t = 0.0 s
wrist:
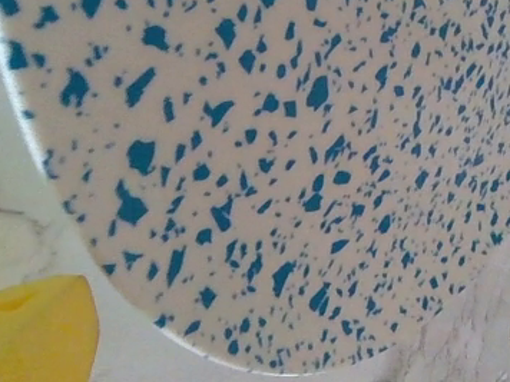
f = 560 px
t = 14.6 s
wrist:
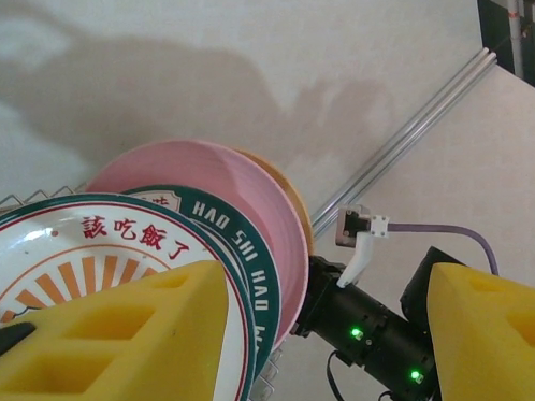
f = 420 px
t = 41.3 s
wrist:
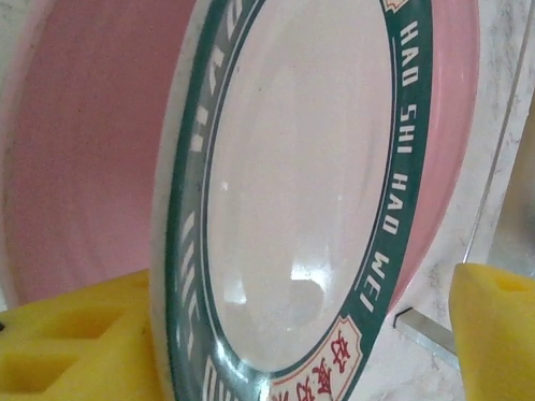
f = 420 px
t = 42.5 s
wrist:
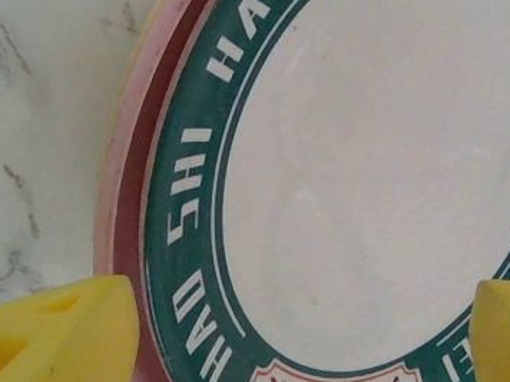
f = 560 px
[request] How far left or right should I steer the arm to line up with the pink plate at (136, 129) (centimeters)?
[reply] The arm's lateral step to align the jaws with the pink plate at (136, 129) is 3.1 cm left.
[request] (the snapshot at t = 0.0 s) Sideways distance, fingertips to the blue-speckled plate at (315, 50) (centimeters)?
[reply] Relative to the jaws, the side-to-side position of the blue-speckled plate at (315, 50) is 0.2 cm right.
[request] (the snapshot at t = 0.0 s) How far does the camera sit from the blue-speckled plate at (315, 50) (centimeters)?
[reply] Looking through the camera, the blue-speckled plate at (315, 50) is about 12.4 cm away.
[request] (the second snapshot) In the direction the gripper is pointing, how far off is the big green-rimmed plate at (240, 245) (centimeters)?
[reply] Depth-wise, along the approach, the big green-rimmed plate at (240, 245) lies in front of the fingers by 18.7 cm.
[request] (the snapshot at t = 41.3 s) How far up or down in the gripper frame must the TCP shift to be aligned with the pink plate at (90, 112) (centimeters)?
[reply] Seen from the wrist camera, the pink plate at (90, 112) sits off the gripper axis vertically, at 2.4 cm up.
